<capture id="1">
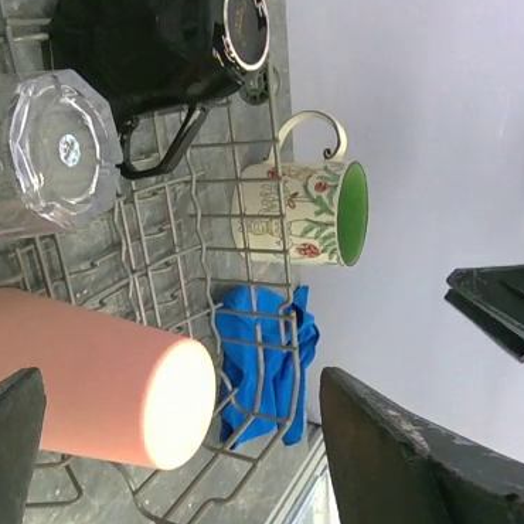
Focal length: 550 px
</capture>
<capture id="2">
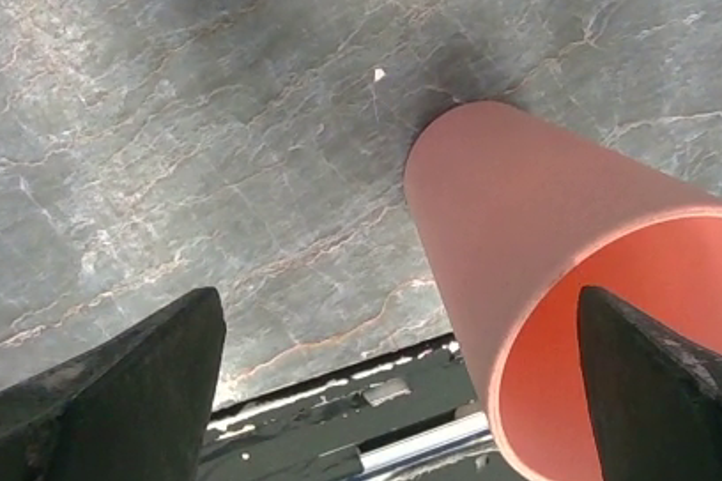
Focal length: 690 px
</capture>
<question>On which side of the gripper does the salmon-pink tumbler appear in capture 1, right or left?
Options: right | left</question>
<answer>left</answer>
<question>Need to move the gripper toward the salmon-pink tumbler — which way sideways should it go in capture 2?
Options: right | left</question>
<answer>right</answer>
